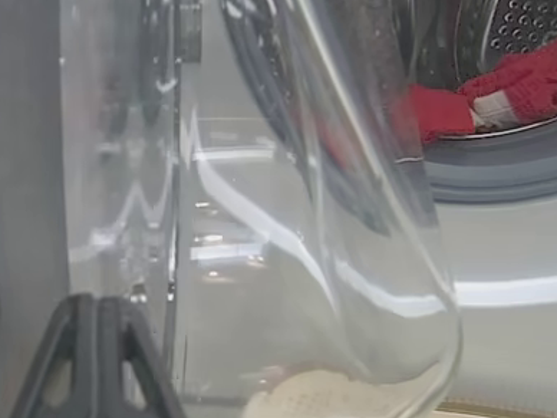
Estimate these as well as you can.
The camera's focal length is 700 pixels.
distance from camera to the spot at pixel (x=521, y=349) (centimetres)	57.3
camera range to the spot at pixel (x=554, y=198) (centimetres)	51.9
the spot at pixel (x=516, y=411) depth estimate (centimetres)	56.6
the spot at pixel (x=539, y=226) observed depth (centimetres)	52.8
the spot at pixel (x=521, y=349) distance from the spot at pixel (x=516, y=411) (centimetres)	4.5
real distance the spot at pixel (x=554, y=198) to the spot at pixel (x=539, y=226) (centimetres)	2.1
